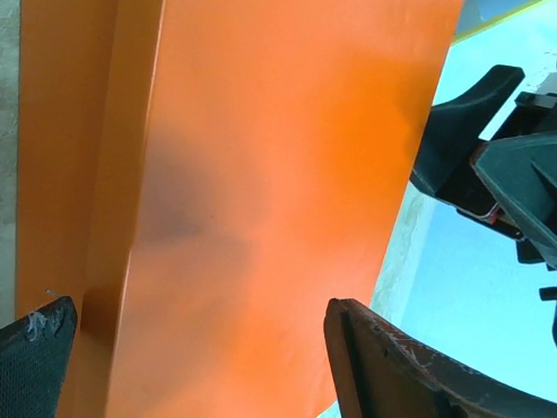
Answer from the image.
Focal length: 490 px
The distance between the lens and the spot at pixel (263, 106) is 0.16 m.
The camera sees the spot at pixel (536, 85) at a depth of 0.52 m.
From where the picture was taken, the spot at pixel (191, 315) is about 0.16 m away.
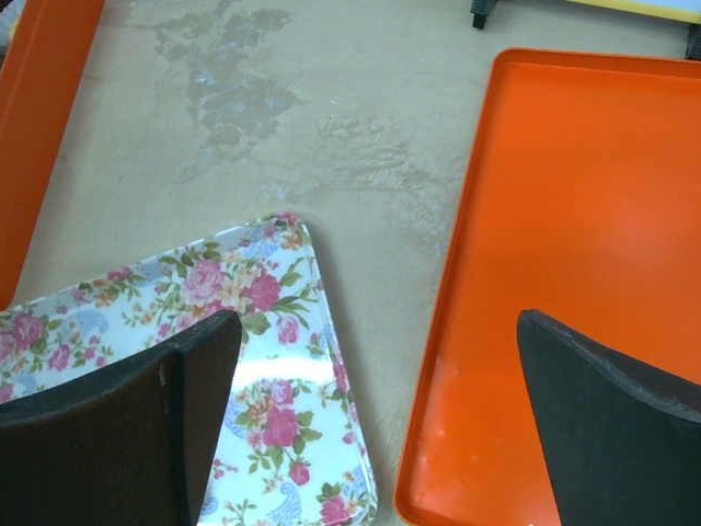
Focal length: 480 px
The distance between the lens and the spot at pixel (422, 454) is 0.28 m.
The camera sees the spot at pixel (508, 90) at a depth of 0.34 m.
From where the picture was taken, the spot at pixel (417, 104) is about 0.35 m away.
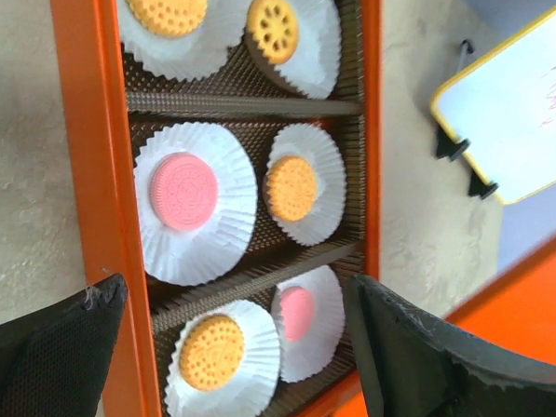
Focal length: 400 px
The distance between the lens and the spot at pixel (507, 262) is 0.78 m.
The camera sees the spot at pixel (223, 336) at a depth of 0.26 m.
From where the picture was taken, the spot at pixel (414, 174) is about 0.48 m away.
